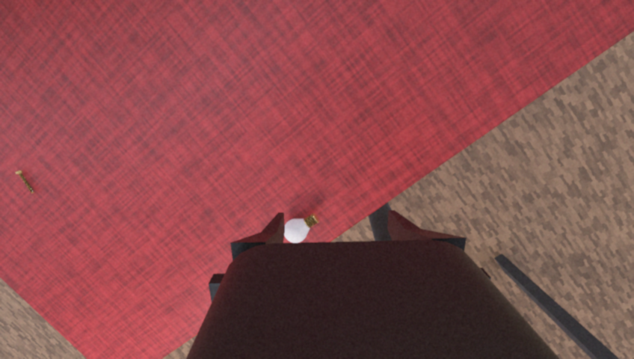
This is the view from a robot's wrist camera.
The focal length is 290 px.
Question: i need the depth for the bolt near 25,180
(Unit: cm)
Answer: 39.1 cm.

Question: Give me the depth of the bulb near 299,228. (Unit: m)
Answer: 0.355 m.

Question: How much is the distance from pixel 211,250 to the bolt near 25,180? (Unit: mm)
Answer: 263 mm.

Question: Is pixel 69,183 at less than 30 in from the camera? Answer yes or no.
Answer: Yes.

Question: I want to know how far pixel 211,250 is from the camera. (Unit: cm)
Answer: 40.0 cm.

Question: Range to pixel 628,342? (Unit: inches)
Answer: 55.9 in.

